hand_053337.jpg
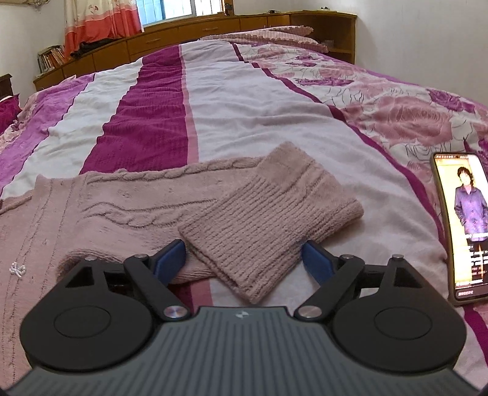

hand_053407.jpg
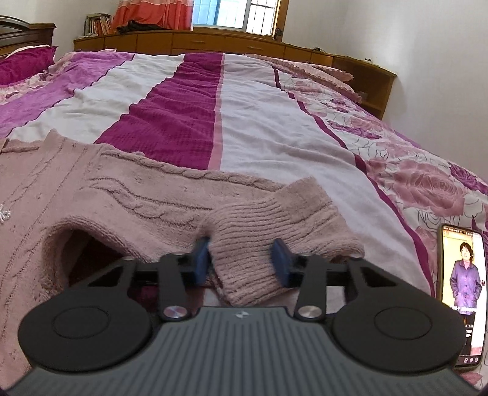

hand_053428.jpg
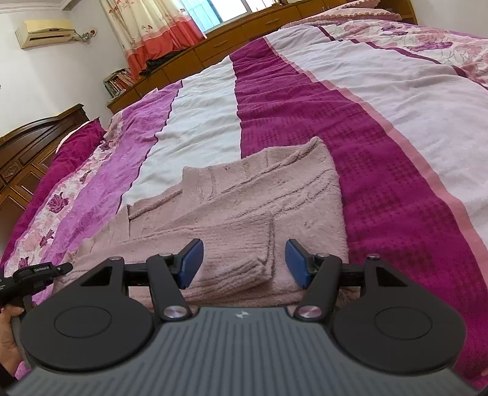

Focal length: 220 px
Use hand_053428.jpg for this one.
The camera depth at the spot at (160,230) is 26.8 centimeters.
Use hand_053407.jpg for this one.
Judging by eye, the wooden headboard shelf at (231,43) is 196.8 centimeters from the camera.
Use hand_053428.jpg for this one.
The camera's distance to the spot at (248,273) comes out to 13.1 centimeters.
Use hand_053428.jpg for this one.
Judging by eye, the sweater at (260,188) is 23.4 centimeters from the camera.
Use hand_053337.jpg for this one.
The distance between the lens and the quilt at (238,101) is 36.6 centimeters.
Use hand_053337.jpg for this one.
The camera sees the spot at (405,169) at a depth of 19.3 centimeters.
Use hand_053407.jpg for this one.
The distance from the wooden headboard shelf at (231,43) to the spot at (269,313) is 245.2 centimeters.
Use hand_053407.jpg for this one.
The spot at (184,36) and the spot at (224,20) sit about 75.7 centimeters from each other.
